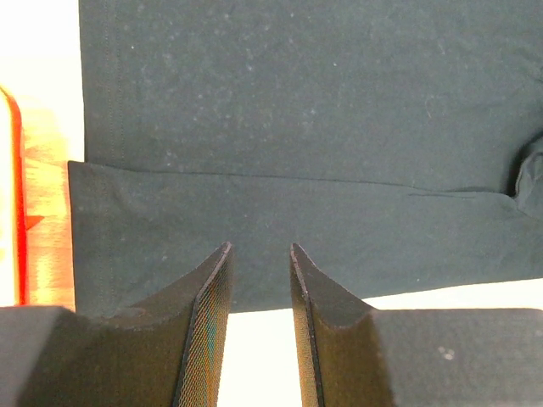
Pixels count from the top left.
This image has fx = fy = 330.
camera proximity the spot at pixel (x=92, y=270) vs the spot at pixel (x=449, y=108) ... The spot at pixel (x=92, y=270)
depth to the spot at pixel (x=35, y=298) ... 21 centimetres
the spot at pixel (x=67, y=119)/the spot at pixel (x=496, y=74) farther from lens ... The spot at pixel (x=496, y=74)
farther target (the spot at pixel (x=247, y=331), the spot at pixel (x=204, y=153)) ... The spot at pixel (x=247, y=331)
